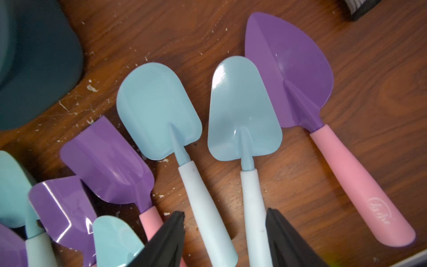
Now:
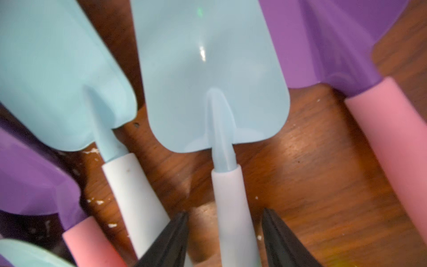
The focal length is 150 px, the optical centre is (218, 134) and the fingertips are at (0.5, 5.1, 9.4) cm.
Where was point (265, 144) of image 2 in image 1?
[269, 157]
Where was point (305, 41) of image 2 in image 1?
[288, 105]
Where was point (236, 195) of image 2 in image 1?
[255, 185]
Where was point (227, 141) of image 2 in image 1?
[249, 153]
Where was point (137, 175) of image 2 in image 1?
[197, 173]
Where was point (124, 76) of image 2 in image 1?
[197, 116]
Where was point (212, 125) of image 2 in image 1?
[241, 145]
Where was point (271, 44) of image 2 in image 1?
[271, 106]
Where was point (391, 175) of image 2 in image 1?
[338, 175]
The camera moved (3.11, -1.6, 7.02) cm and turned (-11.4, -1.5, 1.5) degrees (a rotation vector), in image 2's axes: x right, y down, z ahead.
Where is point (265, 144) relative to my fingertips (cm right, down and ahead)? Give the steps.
In image 1: (269, 157)
Lens distortion: small, but non-square pixels can throw off triangulation
Depth ≈ 9.2 cm
Right of the camera = (x - centre x) * depth / focal length = (265 - 218) * 9.2 / 150 = 2.9 cm
Down from the camera = (y - centre y) * depth / focal length = (144 - 134) * 9.2 / 150 = 0.6 cm
Offset = (right, down, depth) - fingertips = (2.9, 0.6, 9.2) - (0.5, 5.1, 9.4) = (2.4, -4.5, -0.2) cm
Would closing now pinch that exact spot? no
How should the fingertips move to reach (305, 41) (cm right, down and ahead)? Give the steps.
In image 1: (288, 105)
Lens distortion: small
With the camera's turn undone = (288, 105) rotated by (11.4, 1.5, -1.5) degrees = (296, 70)
Disparity in y = 70 - 41 = 29 px
Pixels from centre = 70 - 134 = -64 px
Depth = (focal length * move down - pixels from centre * move ahead) / disparity = (150 * (-1.6) - (-64) * 7.02) / 29 = (-240 - (-449.28)) / 29 = 209.28 / 29 = 7.2 cm
Right of the camera ≈ 4.2 cm
Down from the camera ≈ -4.2 cm
Offset = (right, down, depth) - fingertips = (4.2, -4.2, 7.2) - (0.5, 5.1, 9.4) = (3.7, -9.3, -2.2) cm
Would closing now pinch that exact spot? no
